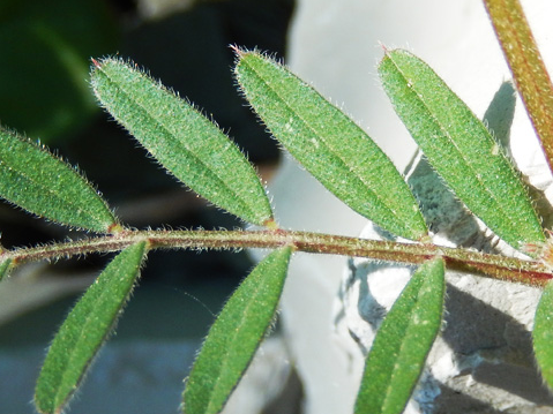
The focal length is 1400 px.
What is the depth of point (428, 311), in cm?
7.9
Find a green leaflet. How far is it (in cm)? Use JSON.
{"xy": [461, 149], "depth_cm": 8.2}
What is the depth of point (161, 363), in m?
0.139
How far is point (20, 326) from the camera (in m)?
0.147
